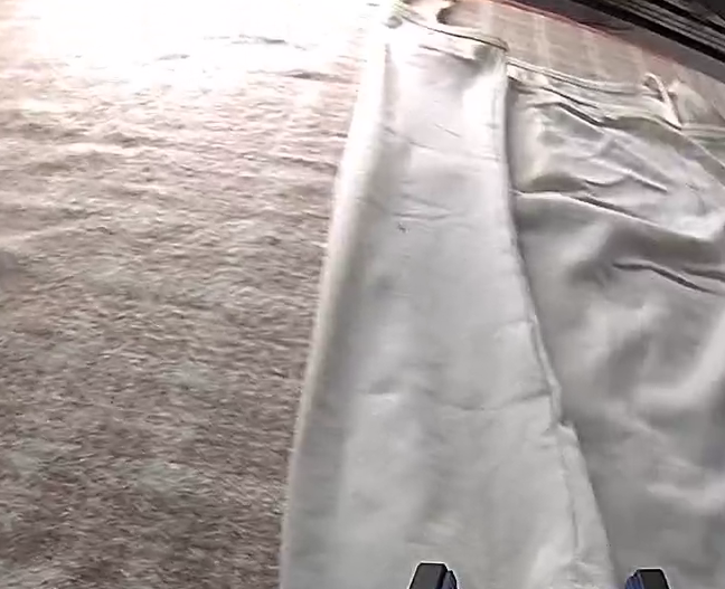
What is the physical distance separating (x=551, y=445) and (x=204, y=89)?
0.26 m

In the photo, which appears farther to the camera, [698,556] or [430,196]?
[430,196]

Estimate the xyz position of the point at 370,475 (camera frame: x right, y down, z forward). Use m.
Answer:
(0.002, 0.052, 0.194)

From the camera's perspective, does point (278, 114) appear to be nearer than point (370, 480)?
No

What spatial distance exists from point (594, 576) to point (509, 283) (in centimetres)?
13.0

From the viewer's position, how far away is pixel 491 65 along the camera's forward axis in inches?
16.01

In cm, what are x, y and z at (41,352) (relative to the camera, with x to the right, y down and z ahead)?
(-11.0, 1.5, 21.5)

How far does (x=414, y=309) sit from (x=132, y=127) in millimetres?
174

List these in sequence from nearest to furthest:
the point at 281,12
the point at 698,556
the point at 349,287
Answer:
the point at 698,556 → the point at 349,287 → the point at 281,12

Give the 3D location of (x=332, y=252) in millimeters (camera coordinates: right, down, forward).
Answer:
(-11, -16, 256)

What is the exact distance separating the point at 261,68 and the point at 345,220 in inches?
6.13

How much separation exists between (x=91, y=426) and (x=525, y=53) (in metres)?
0.40

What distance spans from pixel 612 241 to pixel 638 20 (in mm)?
854

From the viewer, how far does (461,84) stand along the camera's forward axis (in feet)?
1.27

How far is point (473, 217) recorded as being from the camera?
11.46 inches

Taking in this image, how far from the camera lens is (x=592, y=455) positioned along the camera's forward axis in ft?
0.70

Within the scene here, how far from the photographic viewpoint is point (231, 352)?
22.8cm

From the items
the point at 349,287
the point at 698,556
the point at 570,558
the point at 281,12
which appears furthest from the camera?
the point at 281,12

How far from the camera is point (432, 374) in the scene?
0.742ft

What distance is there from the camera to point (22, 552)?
16.5cm

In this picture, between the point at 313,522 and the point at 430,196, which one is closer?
the point at 313,522

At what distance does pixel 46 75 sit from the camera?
34.7 cm

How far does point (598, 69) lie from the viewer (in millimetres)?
489
